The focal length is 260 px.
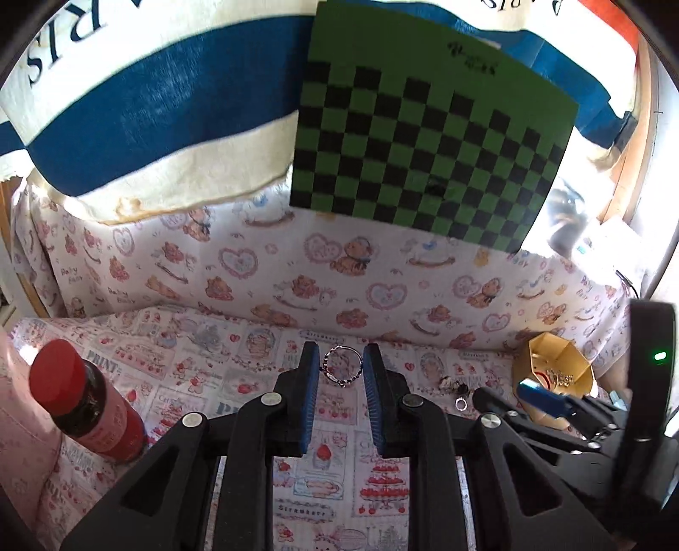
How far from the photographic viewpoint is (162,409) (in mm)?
160

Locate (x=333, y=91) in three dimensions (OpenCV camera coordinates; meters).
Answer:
(-0.002, -0.098, 0.108)

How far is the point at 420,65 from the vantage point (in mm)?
93

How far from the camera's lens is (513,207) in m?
0.14

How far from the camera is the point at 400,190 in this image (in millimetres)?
144

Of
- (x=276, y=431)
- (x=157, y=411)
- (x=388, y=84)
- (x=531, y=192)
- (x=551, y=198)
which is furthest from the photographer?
(x=551, y=198)

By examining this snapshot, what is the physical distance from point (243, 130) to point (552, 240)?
28.8 cm

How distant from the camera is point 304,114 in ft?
0.38

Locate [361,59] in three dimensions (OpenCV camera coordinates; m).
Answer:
(0.012, -0.112, 0.095)

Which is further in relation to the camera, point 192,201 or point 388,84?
point 192,201

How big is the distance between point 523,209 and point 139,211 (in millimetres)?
264

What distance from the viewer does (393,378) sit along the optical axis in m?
0.09

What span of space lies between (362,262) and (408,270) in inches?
1.55

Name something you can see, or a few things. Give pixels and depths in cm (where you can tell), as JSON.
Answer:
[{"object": "box", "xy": [552, 360], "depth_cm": 25.9}, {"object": "red-capped bottle", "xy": [89, 410]}, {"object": "small beaded ring", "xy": [342, 368]}]

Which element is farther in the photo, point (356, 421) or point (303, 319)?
point (303, 319)

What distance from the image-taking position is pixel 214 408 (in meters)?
0.17

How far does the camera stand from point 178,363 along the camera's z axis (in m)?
0.20
